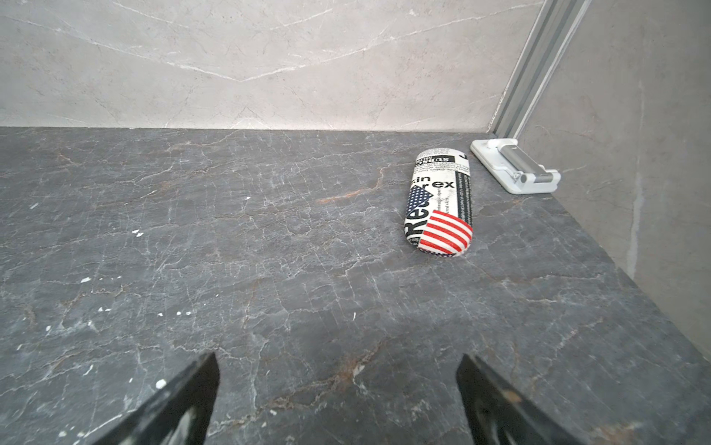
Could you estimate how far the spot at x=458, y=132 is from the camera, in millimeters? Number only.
432
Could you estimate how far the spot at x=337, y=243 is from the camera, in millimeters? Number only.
244
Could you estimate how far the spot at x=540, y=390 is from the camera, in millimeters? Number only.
166
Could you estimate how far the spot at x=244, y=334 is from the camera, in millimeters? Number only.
182
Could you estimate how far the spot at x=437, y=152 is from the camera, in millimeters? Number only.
308
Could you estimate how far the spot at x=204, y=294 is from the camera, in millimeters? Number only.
201
